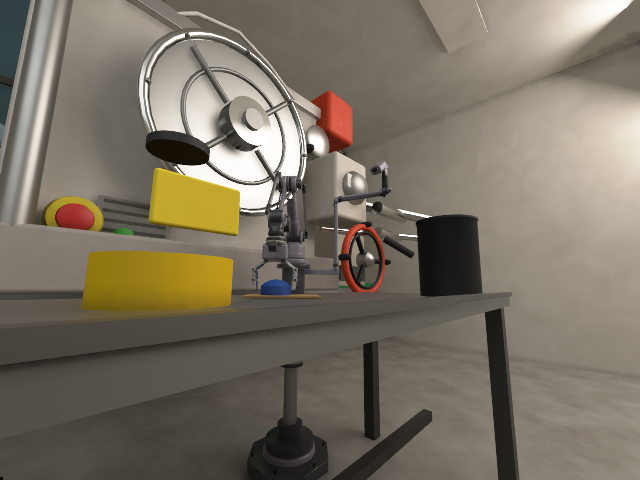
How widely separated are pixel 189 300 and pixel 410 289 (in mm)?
3909

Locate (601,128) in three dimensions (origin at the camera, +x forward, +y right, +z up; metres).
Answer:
(2.843, 2.873, 1.138)

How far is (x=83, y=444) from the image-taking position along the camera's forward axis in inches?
54.85

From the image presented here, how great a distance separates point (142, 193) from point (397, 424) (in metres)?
1.88

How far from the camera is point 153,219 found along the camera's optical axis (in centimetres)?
41.9

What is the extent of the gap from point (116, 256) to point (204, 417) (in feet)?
5.52

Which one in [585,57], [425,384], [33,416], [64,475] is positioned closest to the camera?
[33,416]

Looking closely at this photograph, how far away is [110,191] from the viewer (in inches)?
50.00

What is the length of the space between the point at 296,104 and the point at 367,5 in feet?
3.81

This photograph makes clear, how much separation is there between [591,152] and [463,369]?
258.3 cm

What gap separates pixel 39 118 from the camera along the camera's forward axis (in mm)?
1000

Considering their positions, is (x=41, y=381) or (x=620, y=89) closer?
(x=41, y=381)

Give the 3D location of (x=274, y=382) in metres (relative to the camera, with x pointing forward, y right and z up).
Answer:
(2.298, -0.375, -1.176)

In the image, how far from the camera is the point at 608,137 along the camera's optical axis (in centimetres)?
280.0

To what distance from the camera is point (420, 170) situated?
4.12m

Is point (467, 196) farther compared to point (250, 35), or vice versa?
point (467, 196)

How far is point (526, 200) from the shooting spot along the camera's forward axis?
125.91 inches

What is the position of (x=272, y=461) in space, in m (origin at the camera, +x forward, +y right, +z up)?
(1.183, -0.202, -0.941)

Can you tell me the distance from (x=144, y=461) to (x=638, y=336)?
3.87 meters

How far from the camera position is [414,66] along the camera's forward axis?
3.09 metres

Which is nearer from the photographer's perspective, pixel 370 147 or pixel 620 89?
pixel 620 89

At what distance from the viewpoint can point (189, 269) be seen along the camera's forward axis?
1.504ft

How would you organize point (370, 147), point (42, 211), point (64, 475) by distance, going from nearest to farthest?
1. point (42, 211)
2. point (64, 475)
3. point (370, 147)
